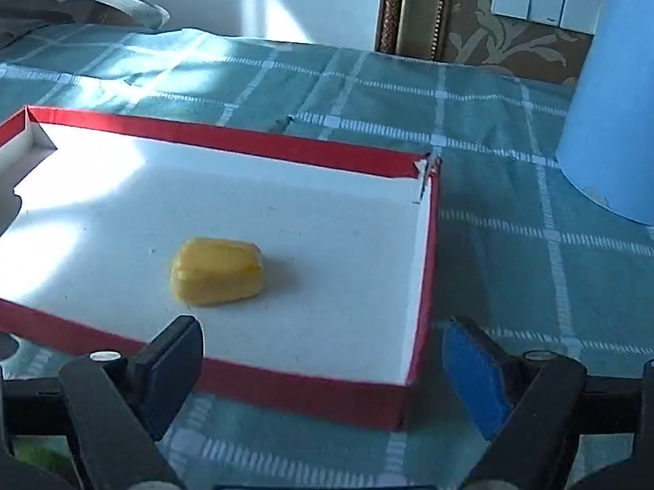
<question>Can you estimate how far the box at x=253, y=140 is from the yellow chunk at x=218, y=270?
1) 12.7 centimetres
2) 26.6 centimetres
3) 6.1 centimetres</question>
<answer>1)</answer>
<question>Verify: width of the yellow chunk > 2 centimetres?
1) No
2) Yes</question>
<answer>2)</answer>
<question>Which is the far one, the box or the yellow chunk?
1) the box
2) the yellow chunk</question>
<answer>1)</answer>
